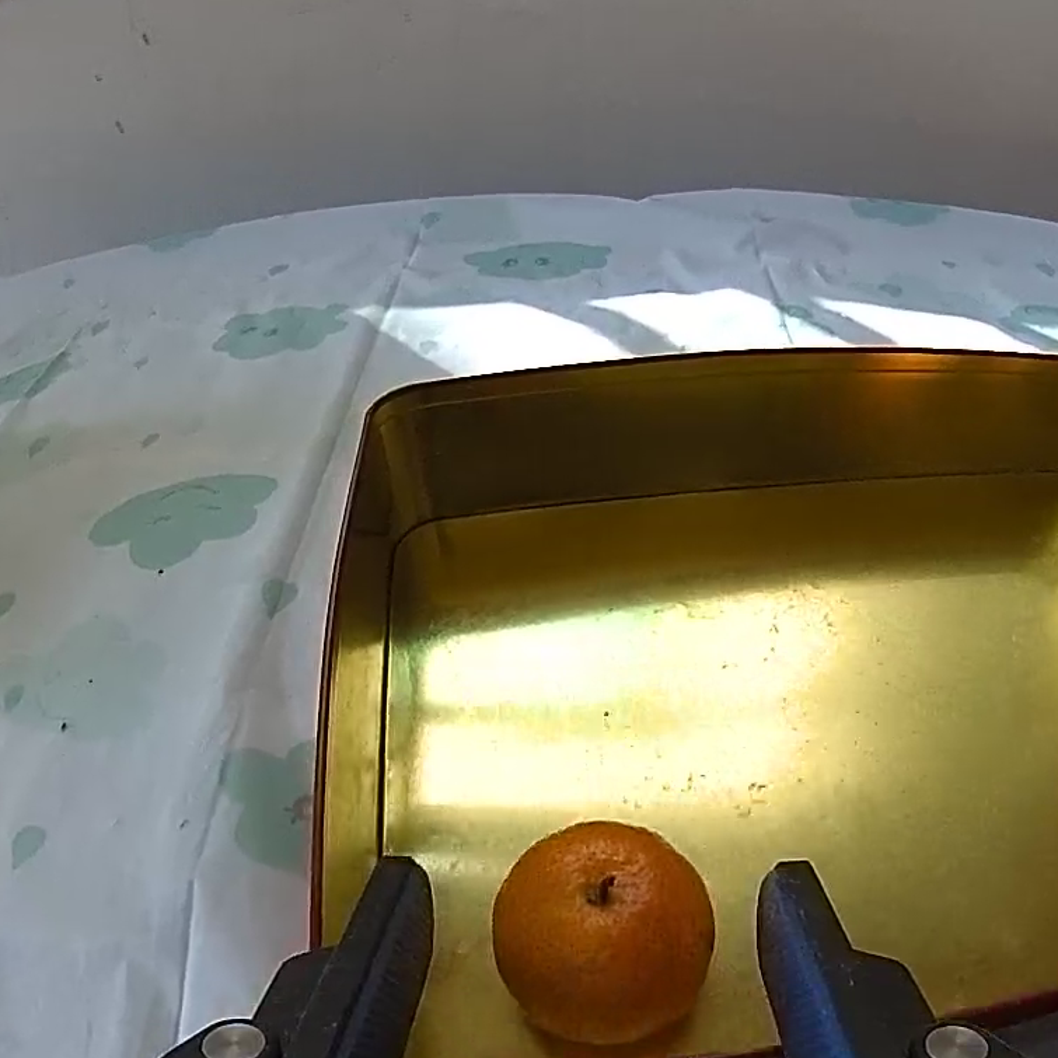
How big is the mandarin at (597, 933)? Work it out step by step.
Actual size ≈ 3.9 cm
Edge pixels: (492, 933), (713, 933)
Apparent size = 713 - 492 = 221 px
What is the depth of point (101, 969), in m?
0.165
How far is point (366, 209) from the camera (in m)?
0.421
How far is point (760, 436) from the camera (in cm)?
24.3
